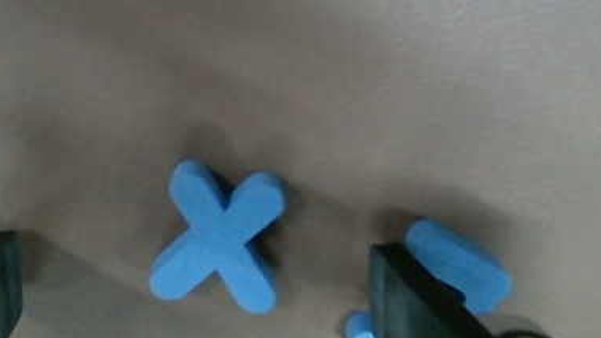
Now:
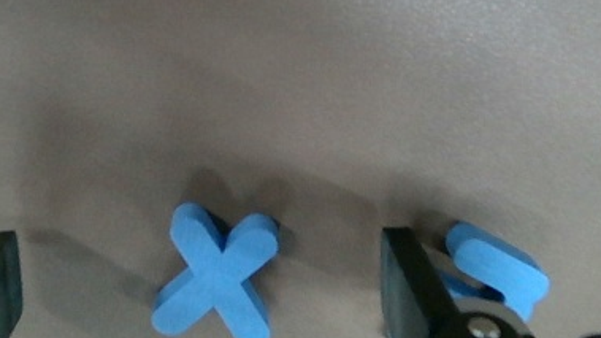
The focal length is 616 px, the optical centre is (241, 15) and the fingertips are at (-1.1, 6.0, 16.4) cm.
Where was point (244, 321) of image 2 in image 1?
[248, 284]
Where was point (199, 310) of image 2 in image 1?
[200, 272]
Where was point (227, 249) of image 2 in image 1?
[230, 208]
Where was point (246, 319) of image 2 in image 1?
[250, 283]
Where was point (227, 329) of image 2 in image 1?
[230, 293]
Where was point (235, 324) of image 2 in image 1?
[238, 288]
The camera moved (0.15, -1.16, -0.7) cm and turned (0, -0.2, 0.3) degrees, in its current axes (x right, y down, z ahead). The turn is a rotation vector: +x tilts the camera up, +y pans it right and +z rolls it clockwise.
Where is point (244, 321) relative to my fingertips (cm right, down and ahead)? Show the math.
Same point in image 1: (248, 284)
Lens distortion: small
Without the rotation = (248, 284) rotated by (0, 0.2, -0.3) degrees = (252, 284)
Parallax in y = 284 - 321 = -37 px
Pixels from centre = 284 - 15 = 269 px
Depth = (focal length * move down - pixels from centre * move ahead) / parallax = (616 * (-1.16) - 269 * (-0.7)) / (-37) = (-714.56 - (-188.3)) / (-37) = -526.26 / (-37) = 14.2 cm
Right of the camera = (x - centre x) * depth / focal length = (244 - 241) * 14.2 / 616 = 0.1 cm
Down from the camera = (y - centre y) * depth / focal length = (321 - 15) * 14.2 / 616 = 7.1 cm
Offset = (right, down, depth) - fingertips = (0.1, 7.1, 14.2) - (-1.1, 6.0, 16.4) = (1.2, 1.1, -2.2) cm
Between the fingers? yes
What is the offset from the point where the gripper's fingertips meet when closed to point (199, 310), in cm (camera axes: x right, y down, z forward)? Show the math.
Same point in image 1: (200, 272)
Lens distortion: small
Without the rotation = (200, 272) rotated by (0, 0.2, -0.3) degrees = (204, 272)
Parallax in y = 272 - 310 = -38 px
Pixels from centre = 272 - 15 = 257 px
Depth = (focal length * move down - pixels from centre * move ahead) / parallax = (616 * (-1.16) - 257 * (-0.7)) / (-38) = (-714.56 - (-179.9)) / (-38) = -534.66 / (-38) = 14.1 cm
Right of the camera = (x - centre x) * depth / focal length = (199 - 241) * 14.1 / 616 = -1.0 cm
Down from the camera = (y - centre y) * depth / focal length = (310 - 15) * 14.1 / 616 = 6.8 cm
Offset = (right, down, depth) - fingertips = (-1.0, 6.8, 14.1) - (-1.1, 6.0, 16.4) = (0.1, 0.8, -2.3) cm
Between the fingers? yes
